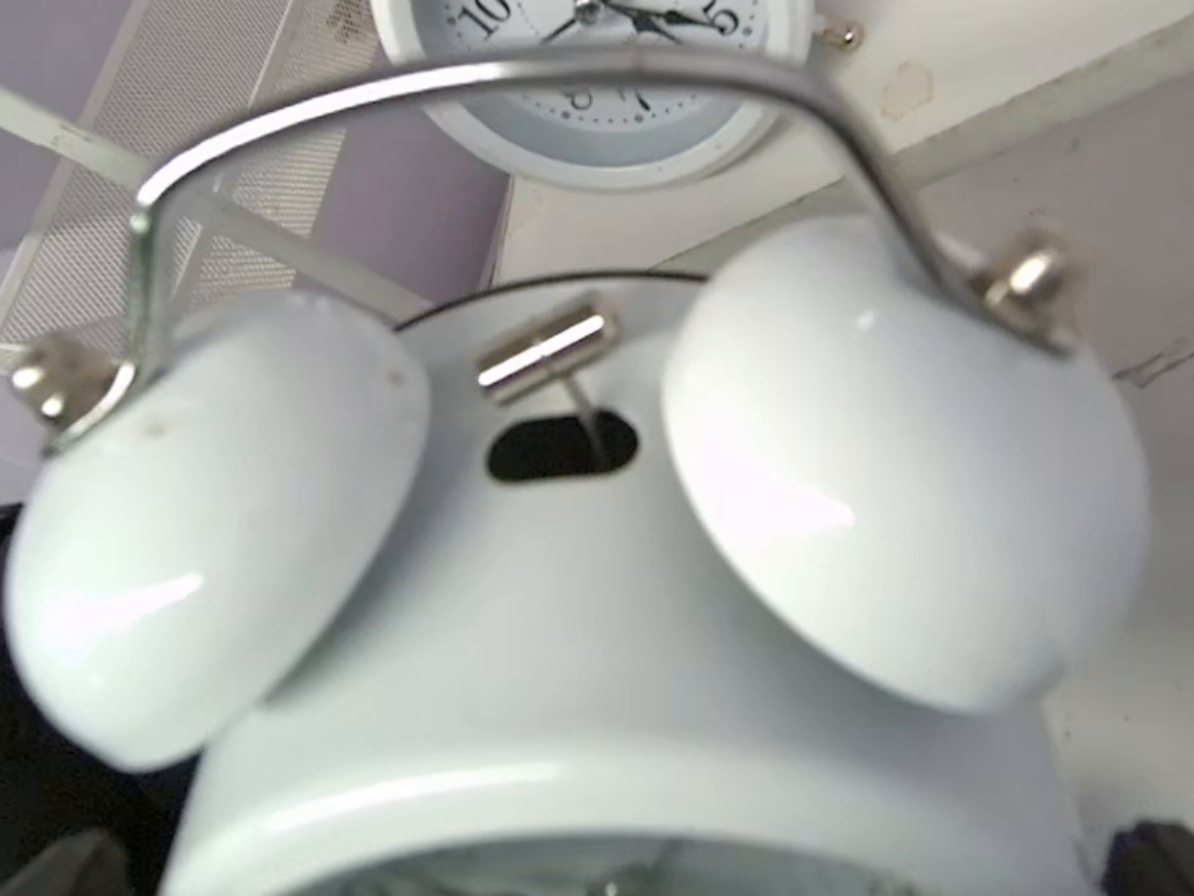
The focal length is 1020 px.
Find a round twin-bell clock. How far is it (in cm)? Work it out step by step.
Location: (600, 600)
Edge pixels: (9, 574), (1100, 639)
Size in the image = √((1100 - 9)² + (639 - 574)²) = 1093 px
Actual size ≈ 7.9 cm
Depth = focal length · actual size / size in the image = 1020 · 7.9 / 1093 = 7.4 cm
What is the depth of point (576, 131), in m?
0.22
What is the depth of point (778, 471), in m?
0.07
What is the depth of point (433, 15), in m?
0.20
